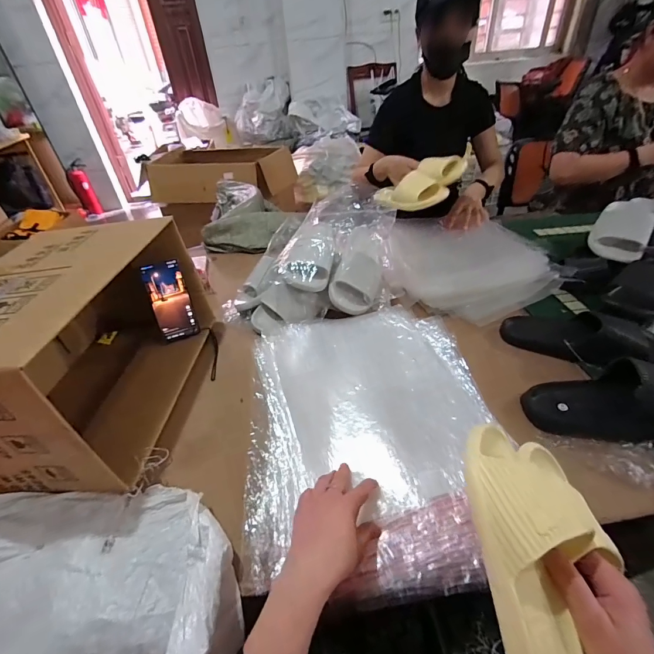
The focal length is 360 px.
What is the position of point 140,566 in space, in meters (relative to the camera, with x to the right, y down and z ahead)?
(-0.225, 0.290, 0.431)

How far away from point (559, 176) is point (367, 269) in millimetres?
1005

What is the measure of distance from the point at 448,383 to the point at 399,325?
0.163 meters

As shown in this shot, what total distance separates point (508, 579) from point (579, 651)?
0.323ft

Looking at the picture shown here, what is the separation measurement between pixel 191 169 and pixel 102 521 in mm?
2211

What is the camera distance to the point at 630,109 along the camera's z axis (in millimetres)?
1203

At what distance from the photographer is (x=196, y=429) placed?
0.593 m

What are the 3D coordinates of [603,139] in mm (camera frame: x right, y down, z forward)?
(957, -647, 1230)

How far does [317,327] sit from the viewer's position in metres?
0.704

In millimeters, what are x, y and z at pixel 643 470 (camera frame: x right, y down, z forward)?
(442, 200, 497)

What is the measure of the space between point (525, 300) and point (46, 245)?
0.954m

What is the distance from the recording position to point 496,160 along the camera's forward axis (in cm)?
126.3

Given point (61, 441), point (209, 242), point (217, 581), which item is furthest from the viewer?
point (209, 242)

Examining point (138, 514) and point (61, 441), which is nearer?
point (61, 441)

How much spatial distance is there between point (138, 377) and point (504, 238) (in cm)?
94.2

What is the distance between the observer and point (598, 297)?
77.4cm

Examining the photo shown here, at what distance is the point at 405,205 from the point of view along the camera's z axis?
1039mm

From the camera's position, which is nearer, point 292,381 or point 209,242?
point 292,381

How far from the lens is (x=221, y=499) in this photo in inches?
19.32

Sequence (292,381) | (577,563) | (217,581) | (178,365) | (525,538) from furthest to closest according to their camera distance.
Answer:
(178,365)
(292,381)
(217,581)
(577,563)
(525,538)

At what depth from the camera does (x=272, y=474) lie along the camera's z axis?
1.650 ft

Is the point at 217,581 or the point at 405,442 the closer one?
the point at 217,581

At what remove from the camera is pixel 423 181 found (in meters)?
1.004
